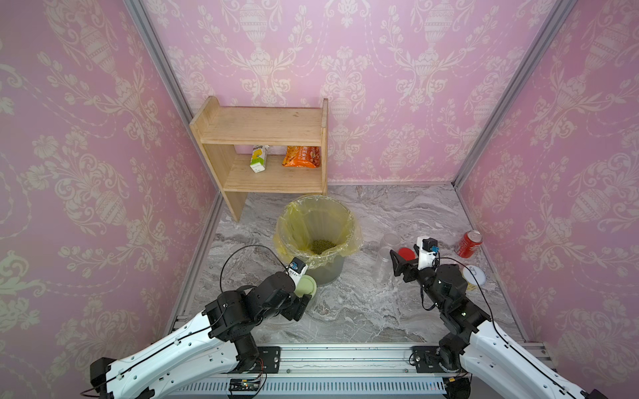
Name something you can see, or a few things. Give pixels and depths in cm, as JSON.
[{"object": "wooden two-tier shelf", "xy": [249, 150], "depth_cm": 99.0}, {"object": "pile of green mung beans", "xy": [317, 245], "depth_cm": 98.5}, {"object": "orange snack bag", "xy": [296, 156], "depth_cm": 96.6}, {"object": "red soda can", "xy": [471, 240], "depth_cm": 90.0}, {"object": "green white carton box", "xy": [258, 163], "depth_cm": 94.3}]
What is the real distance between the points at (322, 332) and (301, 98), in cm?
83.3
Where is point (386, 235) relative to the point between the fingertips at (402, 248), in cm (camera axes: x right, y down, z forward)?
-2.5, -2.8, 10.8
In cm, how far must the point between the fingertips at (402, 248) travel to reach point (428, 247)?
14.5
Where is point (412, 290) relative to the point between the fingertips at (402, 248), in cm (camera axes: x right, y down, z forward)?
6.8, 16.8, 9.9
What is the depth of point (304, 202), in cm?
81.4
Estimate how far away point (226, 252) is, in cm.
99.5
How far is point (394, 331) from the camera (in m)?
0.81
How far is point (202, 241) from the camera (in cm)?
108.7
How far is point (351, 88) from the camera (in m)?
0.90
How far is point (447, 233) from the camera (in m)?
1.05
